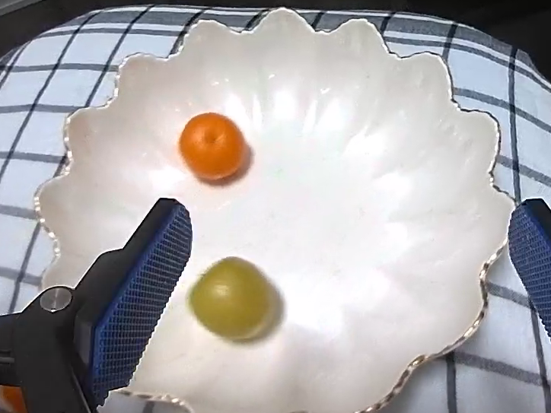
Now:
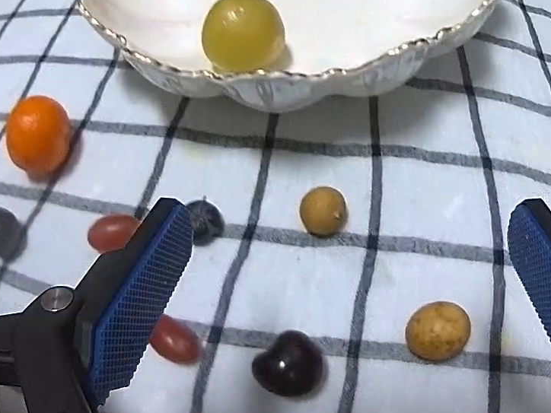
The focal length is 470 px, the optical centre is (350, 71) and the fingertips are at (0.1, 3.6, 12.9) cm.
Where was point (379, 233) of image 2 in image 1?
out of view
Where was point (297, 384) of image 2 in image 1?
out of view
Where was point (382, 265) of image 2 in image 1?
out of view
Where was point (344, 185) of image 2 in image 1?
out of view
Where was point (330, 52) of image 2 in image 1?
[308, 319]
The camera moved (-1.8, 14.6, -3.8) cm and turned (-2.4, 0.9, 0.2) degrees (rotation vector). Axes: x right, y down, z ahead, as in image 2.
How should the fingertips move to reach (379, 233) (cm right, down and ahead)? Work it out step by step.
In image 1: out of view, so can't triangulate
Depth: about 21.8 cm
Right of the camera: about 1.4 cm
Down from the camera: about 7.8 cm
Offset = (right, down, depth) - fingertips = (1.4, 7.8, 21.8) - (0.1, 3.6, 12.9) = (1.3, 4.2, 8.9) cm
Between the fingers? no
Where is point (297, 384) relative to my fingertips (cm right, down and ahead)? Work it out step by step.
In image 1: out of view, so can't triangulate
Depth: about 15.2 cm
Right of the camera: about -2.1 cm
Down from the camera: about 12.1 cm
Offset = (right, down, depth) - fingertips = (-2.1, 12.1, 15.2) - (0.1, 3.6, 12.9) = (-2.2, 8.5, 2.3) cm
Between the fingers? no
